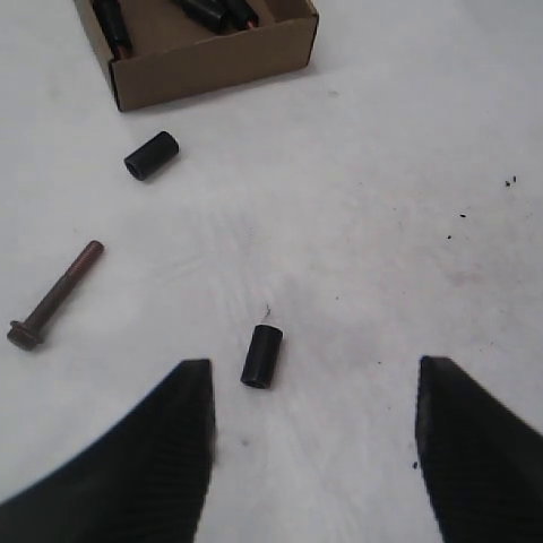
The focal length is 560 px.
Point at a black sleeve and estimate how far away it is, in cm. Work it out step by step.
Location: (264, 355)
Endpoints: (254, 387), (271, 325)
Span in pixels = √((271 - 254)² + (387 - 325)²) = 64 px
Actual span ≈ 3.6 cm
Distance = focal length · actual span / span in pixels = 560 · 3.6 / 64 = 31.5 cm
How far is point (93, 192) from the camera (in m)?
0.36
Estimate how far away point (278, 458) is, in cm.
30.9
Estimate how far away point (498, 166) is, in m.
0.43
